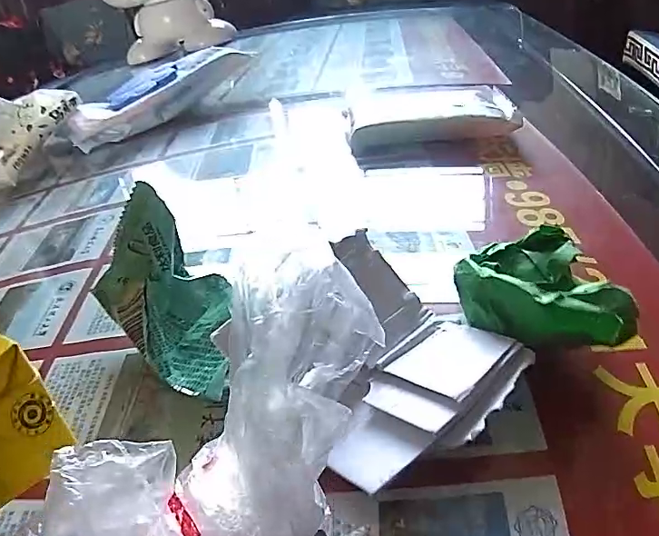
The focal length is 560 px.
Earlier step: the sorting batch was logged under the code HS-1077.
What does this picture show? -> It shows a glossy table littered with crumpled packaging, clear plastic and folded card.
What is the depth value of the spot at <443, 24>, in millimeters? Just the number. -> 847
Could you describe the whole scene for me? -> Crumpled wrappers, clear plastic and folded pieces of pale card are scattered on a shiny tabletop. Under them is a red printed sheet with pictures and yellow characters. Farther back are more packages and the lower part of a white figure, with a darker area behind.
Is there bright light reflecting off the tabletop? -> Yes, a strong glare shines off the middle of the table.
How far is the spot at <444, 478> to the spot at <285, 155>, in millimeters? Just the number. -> 291
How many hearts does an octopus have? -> An octopus has three hearts.
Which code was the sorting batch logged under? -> HS-1077.
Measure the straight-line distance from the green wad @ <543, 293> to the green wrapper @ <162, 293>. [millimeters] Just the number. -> 143
